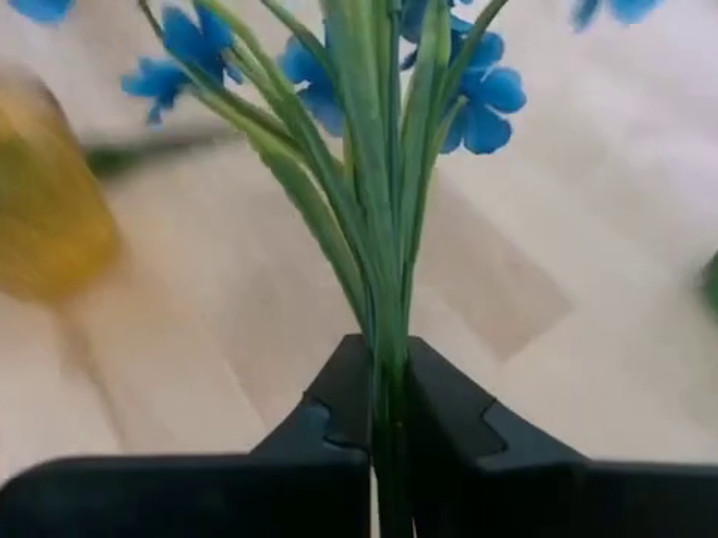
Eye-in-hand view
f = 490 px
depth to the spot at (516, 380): 19.1 centimeters.
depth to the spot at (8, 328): 19.8 centimeters.
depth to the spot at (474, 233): 22.8 centimeters.
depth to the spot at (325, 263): 21.8 centimeters.
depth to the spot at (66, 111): 27.2 centimeters.
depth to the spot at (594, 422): 18.2 centimeters.
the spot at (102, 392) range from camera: 18.5 centimeters.
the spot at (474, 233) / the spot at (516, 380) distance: 7.1 centimeters.
